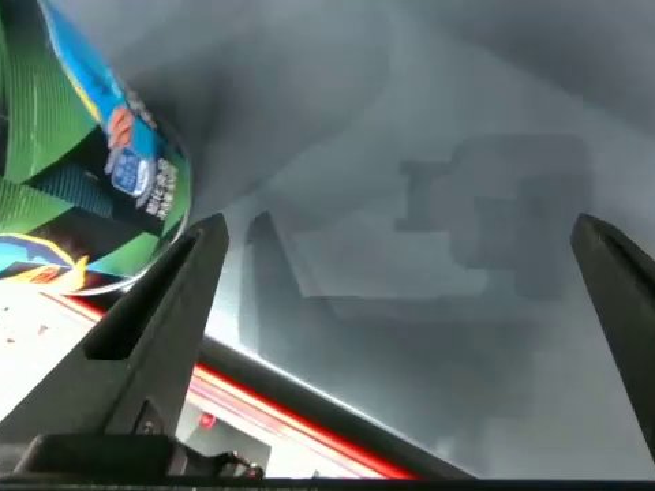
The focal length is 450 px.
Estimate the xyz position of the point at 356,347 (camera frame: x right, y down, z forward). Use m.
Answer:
(0.010, 0.034, 0.150)

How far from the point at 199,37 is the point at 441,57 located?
0.09 m

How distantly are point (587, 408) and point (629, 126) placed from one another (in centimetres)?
10.5

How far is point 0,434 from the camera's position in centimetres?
6.9

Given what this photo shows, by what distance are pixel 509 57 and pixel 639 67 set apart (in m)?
0.05

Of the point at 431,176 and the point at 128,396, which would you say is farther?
the point at 431,176

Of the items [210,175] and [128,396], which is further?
[210,175]

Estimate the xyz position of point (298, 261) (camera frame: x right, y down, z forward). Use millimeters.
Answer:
(-9, 6, 156)

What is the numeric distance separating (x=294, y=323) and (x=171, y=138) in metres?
0.07

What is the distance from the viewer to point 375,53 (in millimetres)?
169

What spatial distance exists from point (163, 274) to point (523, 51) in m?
0.15

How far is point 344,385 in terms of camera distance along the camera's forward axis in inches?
5.83

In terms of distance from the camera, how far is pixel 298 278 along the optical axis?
0.15 meters

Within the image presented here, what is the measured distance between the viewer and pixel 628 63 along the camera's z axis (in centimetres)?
16.6

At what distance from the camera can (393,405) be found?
14.7 centimetres

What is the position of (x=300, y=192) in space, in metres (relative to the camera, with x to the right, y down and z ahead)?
(-0.009, -0.018, 0.160)

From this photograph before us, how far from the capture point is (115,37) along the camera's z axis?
6.76 inches

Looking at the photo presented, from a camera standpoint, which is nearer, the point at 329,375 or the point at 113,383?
the point at 113,383

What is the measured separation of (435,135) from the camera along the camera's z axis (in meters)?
0.16

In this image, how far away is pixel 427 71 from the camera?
0.17 meters
